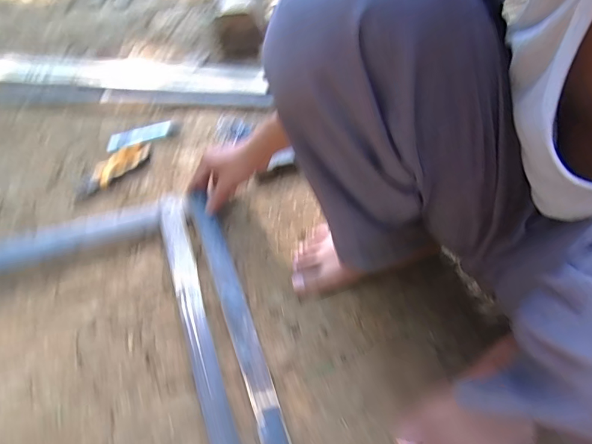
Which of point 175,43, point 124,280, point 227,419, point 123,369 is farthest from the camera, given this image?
point 175,43

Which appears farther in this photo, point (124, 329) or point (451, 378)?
point (124, 329)

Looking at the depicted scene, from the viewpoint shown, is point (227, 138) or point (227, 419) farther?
point (227, 138)

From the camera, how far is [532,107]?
0.261 metres

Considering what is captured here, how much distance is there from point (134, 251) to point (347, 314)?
0.347m

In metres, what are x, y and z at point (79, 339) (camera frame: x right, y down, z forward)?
(-0.297, 0.161, 0.550)

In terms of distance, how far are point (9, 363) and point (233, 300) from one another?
30.0cm

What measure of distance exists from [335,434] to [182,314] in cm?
24.5

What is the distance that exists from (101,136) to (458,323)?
76.2 centimetres

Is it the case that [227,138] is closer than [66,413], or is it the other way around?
[66,413]

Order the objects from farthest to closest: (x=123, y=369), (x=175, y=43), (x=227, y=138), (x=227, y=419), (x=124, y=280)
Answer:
(x=175, y=43), (x=227, y=138), (x=124, y=280), (x=123, y=369), (x=227, y=419)

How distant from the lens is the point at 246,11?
994 millimetres

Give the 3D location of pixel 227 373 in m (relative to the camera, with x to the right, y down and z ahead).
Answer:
(-0.090, 0.197, 0.523)

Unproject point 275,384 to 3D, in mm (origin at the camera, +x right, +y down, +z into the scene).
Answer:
(-26, 204, 504)

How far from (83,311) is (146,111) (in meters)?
0.500

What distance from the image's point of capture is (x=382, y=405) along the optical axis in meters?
0.491

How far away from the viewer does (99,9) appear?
124.2 cm

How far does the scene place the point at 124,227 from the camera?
0.659 m

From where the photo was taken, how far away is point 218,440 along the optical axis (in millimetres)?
449

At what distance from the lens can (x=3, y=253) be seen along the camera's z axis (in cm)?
61.0

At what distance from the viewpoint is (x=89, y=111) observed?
892 mm

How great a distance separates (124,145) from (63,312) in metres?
0.353

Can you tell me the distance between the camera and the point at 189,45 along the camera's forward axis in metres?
1.114
